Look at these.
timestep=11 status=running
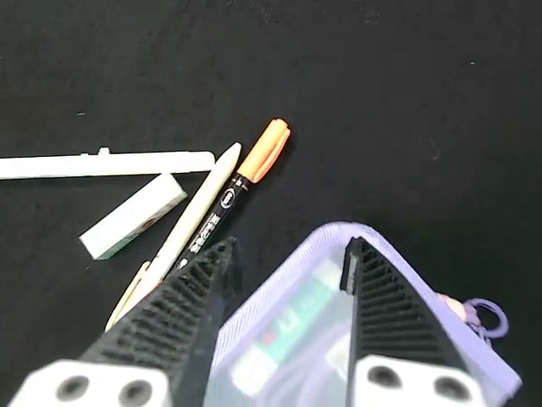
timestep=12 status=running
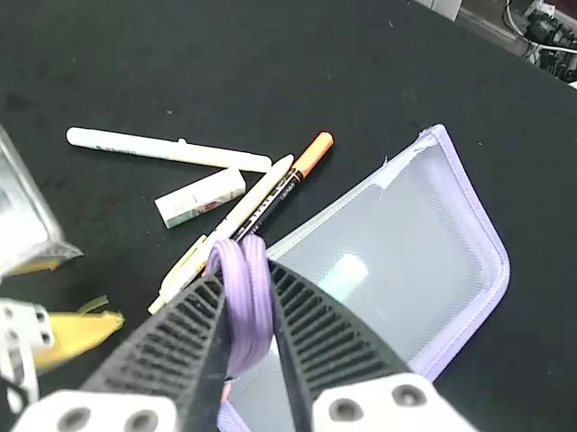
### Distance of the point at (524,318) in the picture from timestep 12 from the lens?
By my estimate, the point at (524,318) in the picture from timestep 12 is 27.6 cm from the camera.

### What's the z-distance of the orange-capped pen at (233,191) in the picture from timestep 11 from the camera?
The distance between the lens and the orange-capped pen at (233,191) in the picture from timestep 11 is 22.5 cm.

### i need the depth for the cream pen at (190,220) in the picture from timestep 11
The range from the camera to the cream pen at (190,220) in the picture from timestep 11 is 22.1 cm.

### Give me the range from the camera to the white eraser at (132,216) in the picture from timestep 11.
Measured from the camera, the white eraser at (132,216) in the picture from timestep 11 is 21.8 cm away.

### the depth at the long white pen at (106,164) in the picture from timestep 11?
The distance between the lens and the long white pen at (106,164) in the picture from timestep 11 is 22.4 cm.

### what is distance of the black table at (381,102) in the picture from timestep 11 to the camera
The black table at (381,102) in the picture from timestep 11 sits 23.7 cm from the camera.

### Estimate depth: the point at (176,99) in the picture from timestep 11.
The image puts the point at (176,99) in the picture from timestep 11 at a depth of 24.2 cm.

